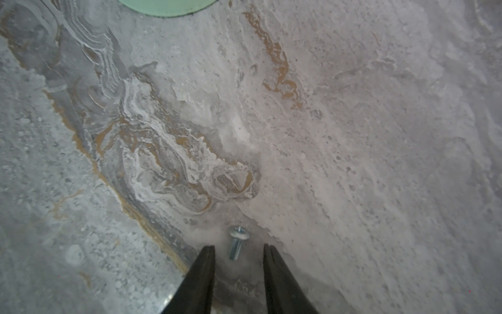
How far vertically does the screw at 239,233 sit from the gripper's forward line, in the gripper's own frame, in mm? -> Up: 6 mm
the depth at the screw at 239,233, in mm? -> 100 mm
